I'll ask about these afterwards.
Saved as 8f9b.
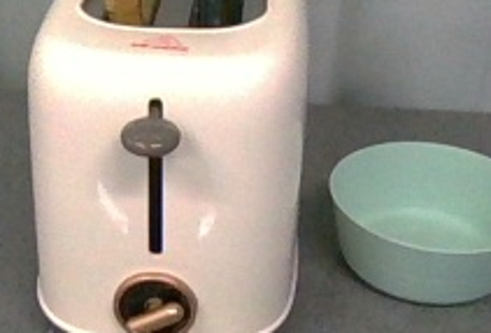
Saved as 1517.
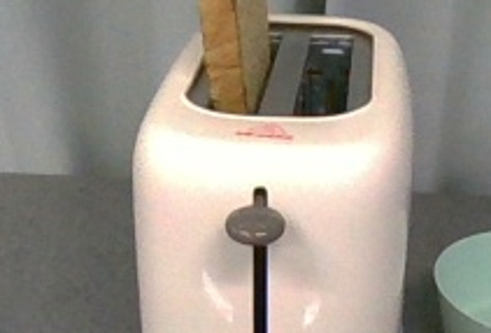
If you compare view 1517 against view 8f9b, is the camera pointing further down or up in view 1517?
up
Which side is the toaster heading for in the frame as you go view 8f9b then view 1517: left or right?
right
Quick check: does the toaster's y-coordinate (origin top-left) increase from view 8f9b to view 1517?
yes
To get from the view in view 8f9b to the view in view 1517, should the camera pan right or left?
left
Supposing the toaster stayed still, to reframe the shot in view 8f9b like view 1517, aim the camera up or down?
up
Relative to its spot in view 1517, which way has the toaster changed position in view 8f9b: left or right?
left
